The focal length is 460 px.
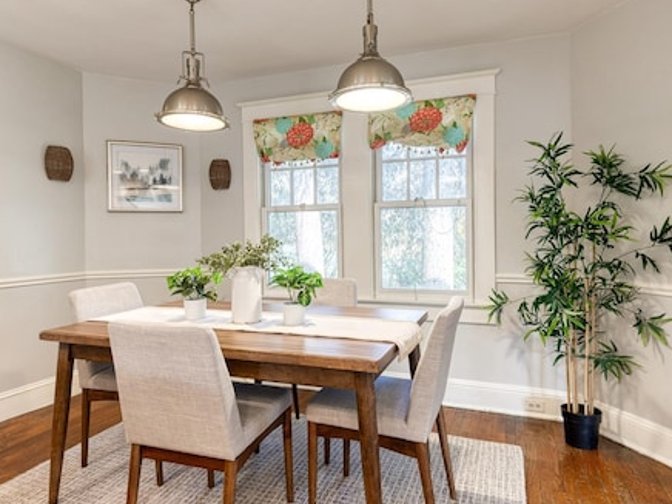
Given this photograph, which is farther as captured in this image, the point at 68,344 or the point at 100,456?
the point at 100,456

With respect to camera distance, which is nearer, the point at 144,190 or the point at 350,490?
the point at 350,490

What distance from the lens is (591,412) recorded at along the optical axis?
2.58 meters

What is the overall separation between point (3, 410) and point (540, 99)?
159 inches

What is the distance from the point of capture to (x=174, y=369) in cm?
155

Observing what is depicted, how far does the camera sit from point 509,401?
10.2ft

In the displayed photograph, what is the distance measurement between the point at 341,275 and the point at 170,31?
6.61 feet

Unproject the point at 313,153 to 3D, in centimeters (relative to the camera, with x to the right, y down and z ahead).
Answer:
(-17, -76, 355)

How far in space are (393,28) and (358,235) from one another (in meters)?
1.42

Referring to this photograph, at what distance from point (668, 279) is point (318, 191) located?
2316 mm

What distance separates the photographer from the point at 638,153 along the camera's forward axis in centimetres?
249

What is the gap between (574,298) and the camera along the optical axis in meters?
2.50

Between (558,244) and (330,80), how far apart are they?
201 centimetres

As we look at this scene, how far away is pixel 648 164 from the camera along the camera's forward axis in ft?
7.98

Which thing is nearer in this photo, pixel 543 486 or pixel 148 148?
pixel 543 486

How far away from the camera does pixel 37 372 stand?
3.29 meters

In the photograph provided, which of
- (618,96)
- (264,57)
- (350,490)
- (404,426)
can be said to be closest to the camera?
(404,426)

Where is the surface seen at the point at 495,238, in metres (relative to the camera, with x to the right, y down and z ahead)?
(1.07, -0.09, 3.13)

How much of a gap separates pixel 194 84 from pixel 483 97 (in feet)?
6.17

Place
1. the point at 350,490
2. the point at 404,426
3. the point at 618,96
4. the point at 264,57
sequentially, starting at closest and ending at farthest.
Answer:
the point at 404,426, the point at 350,490, the point at 618,96, the point at 264,57

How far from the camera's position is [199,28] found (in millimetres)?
2859

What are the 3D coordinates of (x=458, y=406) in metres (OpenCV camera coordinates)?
(0.84, 1.06, 3.23)

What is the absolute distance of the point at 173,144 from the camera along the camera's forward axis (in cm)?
385
